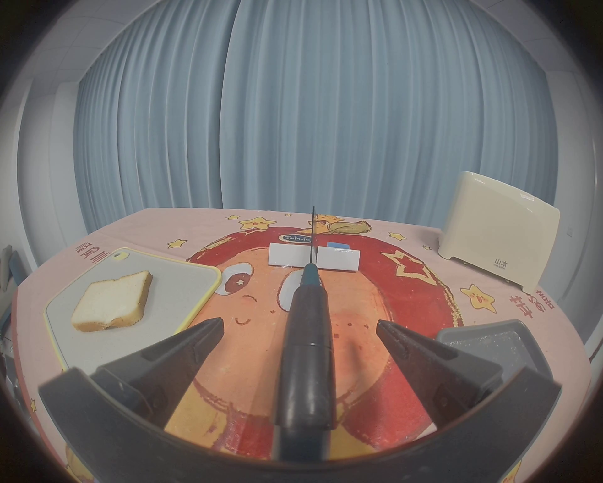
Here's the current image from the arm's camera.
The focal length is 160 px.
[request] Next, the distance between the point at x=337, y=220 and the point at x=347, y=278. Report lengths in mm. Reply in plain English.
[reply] They're about 228 mm apart.
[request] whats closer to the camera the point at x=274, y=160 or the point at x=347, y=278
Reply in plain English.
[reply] The point at x=347, y=278 is nearer.
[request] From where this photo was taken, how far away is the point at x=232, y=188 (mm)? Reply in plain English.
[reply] Looks like 894 mm.
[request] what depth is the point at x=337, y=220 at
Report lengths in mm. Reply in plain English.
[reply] 396 mm from the camera.
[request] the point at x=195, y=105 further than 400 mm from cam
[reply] Yes
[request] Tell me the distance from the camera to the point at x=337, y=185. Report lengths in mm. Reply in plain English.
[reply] It's 836 mm away.
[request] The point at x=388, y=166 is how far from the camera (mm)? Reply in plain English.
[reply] Looks like 777 mm.
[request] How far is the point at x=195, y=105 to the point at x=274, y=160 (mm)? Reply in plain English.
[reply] It comes to 630 mm.
